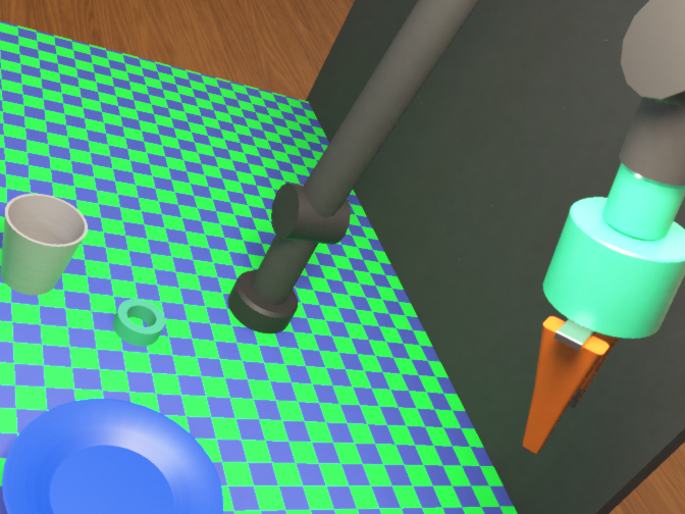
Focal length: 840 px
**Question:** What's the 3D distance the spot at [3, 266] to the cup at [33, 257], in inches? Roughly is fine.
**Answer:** approx 2 inches

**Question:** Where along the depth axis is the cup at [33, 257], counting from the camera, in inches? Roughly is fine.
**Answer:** Looks like 32 inches.

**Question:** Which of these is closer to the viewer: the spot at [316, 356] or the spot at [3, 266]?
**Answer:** I'd say the spot at [3, 266].

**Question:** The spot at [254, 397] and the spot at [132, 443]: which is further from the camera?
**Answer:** The spot at [254, 397] is more distant.

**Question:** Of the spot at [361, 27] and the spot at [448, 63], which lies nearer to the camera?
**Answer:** The closer one is the spot at [448, 63].

